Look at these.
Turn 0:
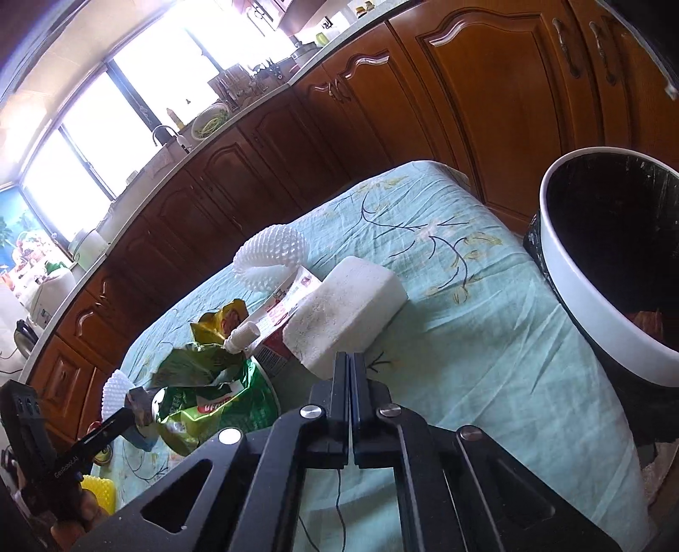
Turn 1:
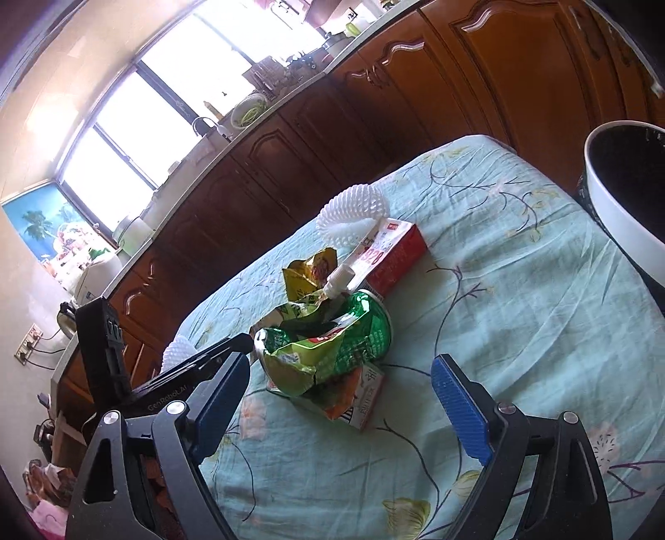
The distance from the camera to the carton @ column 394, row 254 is 0.205 meters.
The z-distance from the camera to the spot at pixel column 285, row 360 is 0.138 meters.
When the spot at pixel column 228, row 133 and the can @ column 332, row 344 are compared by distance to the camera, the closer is the can @ column 332, row 344.
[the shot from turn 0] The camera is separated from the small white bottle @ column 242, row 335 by 0.175 meters.
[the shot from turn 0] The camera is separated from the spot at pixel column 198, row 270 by 1.314 meters.
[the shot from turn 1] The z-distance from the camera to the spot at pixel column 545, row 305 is 0.118 meters.
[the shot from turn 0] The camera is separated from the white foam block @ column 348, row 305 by 0.156 meters.
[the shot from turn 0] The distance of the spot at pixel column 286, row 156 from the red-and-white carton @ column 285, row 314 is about 1.302 meters.
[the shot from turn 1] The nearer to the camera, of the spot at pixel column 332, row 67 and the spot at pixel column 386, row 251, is the spot at pixel column 386, row 251.
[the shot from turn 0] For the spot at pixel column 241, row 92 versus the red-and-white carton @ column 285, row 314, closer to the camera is the red-and-white carton @ column 285, row 314.
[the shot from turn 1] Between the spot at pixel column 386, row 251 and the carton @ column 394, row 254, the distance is 0.007 meters.
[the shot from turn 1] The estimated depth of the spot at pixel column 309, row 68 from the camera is 1.242 meters.
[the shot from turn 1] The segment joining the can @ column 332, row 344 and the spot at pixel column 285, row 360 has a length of 0.028 meters.
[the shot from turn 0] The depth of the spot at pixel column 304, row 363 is 0.145 meters.
